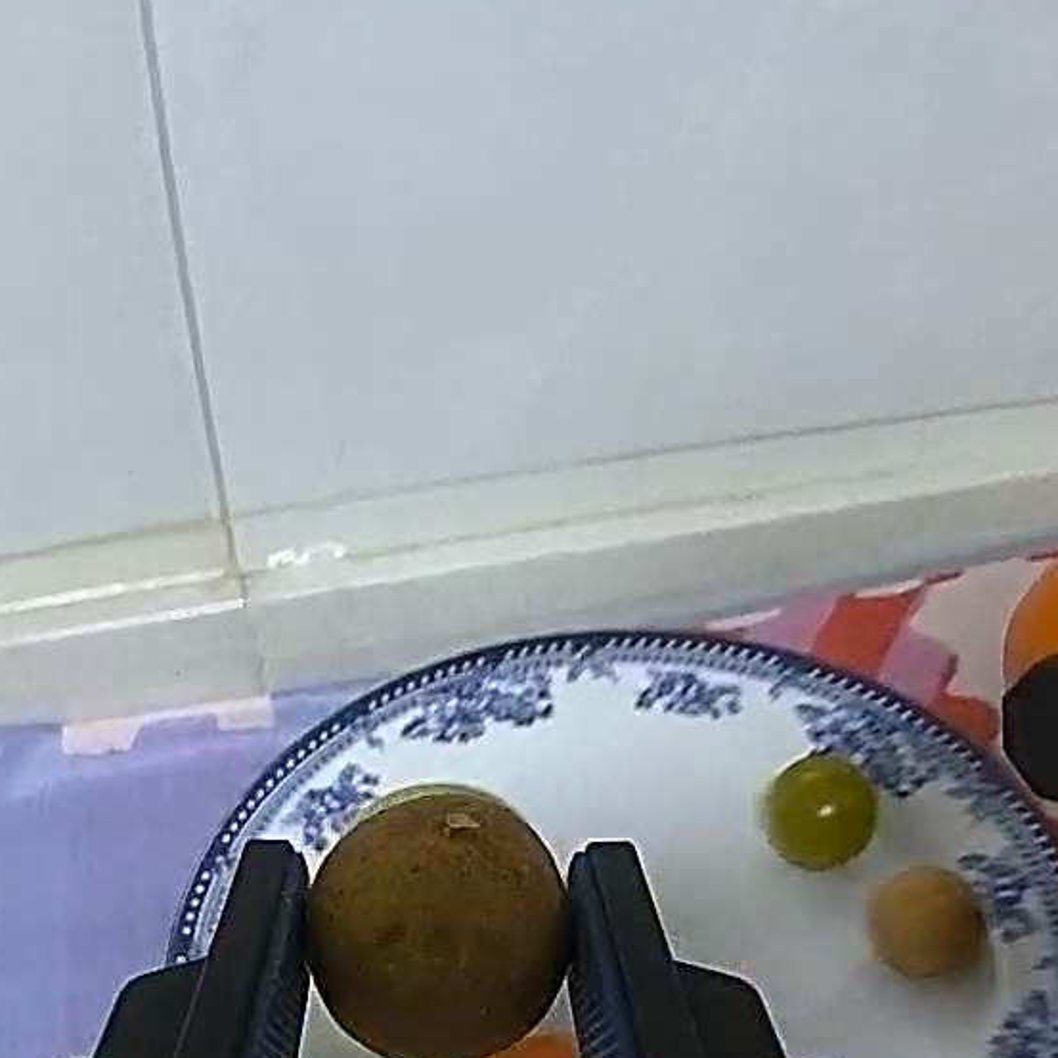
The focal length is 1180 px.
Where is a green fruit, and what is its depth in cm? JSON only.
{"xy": [817, 814], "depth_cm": 27.2}
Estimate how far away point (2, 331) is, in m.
0.282
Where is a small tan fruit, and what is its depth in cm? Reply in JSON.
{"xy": [926, 917], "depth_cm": 24.0}
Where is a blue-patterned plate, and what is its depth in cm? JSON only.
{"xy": [1034, 1045], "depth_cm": 22.0}
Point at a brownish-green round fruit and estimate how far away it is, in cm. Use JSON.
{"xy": [439, 926], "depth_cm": 10.9}
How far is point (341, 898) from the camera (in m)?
0.113
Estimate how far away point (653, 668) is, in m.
0.336
